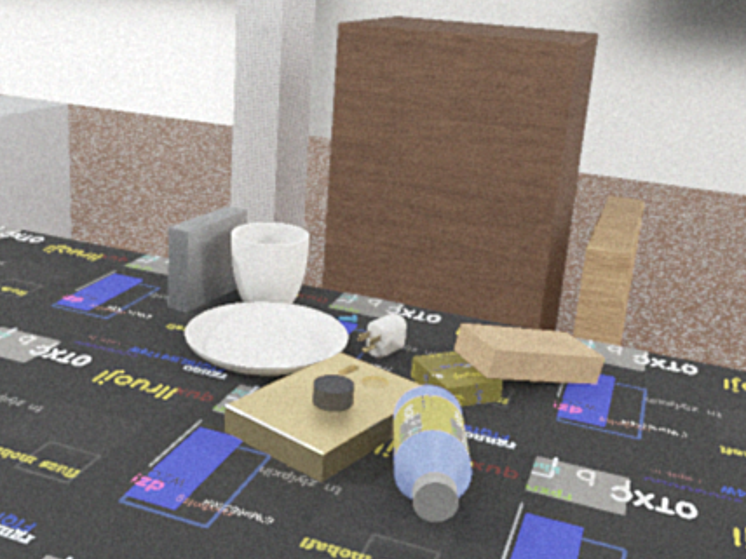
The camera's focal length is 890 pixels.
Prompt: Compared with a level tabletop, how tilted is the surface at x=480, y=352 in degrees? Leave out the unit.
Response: 78

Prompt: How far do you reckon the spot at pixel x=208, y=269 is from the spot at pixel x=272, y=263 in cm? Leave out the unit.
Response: 8

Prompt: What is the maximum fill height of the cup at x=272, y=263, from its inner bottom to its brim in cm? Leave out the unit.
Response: 8

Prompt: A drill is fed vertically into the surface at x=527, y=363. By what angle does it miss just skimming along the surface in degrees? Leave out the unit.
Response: 0

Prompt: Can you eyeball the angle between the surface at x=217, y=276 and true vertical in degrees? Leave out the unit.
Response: 0

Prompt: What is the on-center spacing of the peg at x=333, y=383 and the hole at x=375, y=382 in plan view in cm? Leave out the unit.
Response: 5

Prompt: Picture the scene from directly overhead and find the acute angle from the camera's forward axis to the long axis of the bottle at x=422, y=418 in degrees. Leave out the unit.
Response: 1

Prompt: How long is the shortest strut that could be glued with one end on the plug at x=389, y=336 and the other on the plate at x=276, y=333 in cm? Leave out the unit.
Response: 1

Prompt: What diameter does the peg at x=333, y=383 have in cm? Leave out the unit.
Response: 3

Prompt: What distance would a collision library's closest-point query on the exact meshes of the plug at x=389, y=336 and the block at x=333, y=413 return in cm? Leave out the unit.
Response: 4

